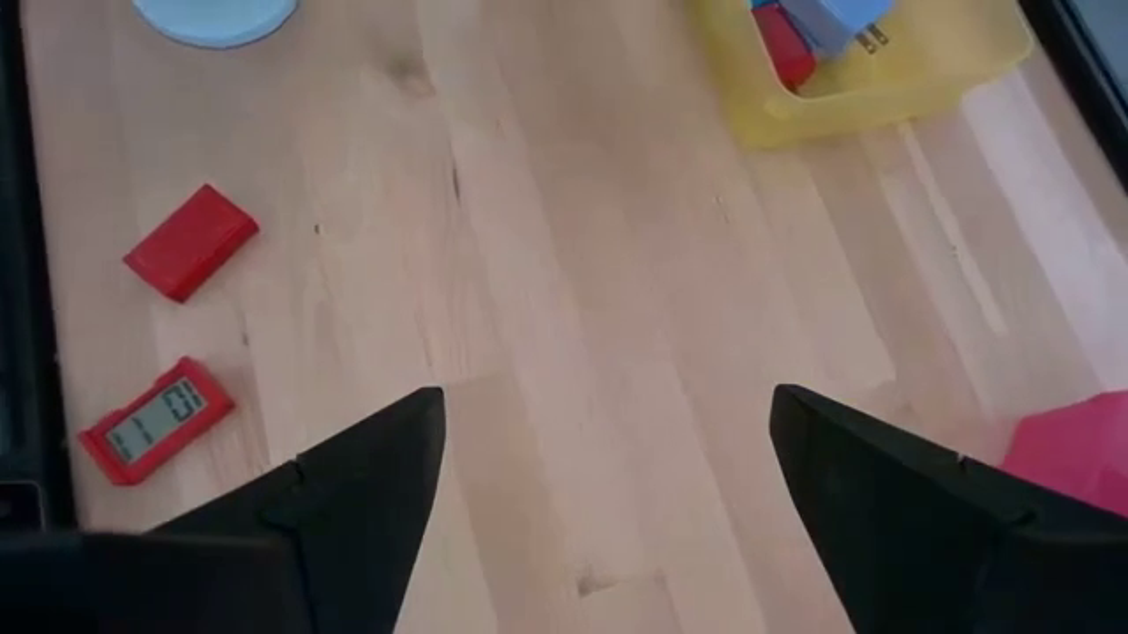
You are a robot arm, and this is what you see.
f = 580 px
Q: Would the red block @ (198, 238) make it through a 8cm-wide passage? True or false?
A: true
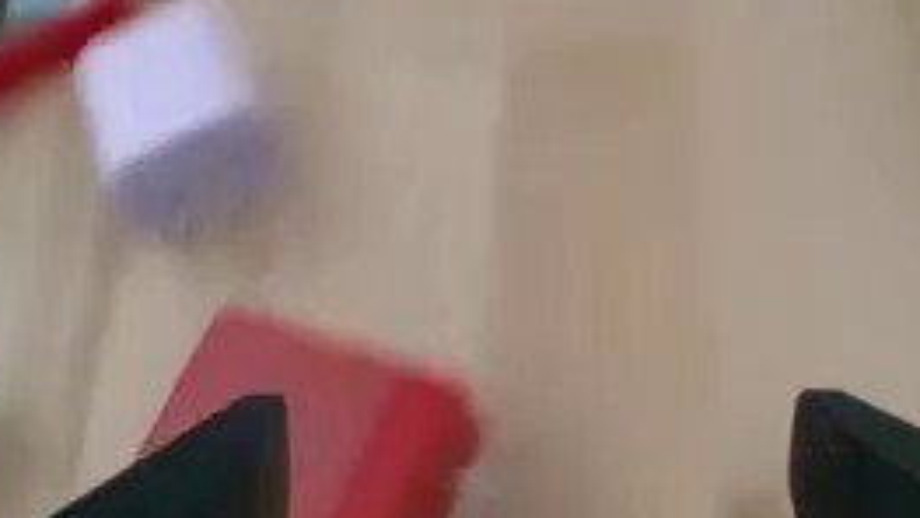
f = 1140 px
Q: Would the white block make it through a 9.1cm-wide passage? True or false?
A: true
